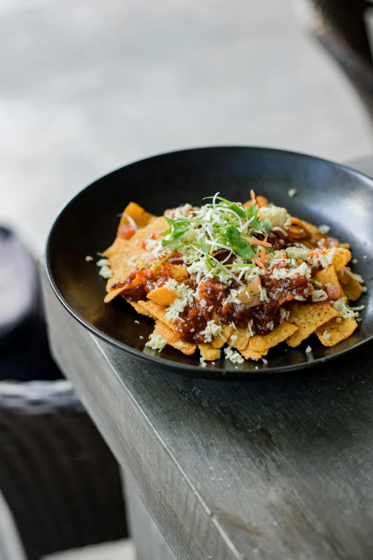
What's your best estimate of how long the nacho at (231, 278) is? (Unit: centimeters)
18.9cm
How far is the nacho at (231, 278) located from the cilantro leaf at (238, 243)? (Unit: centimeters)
2.7cm
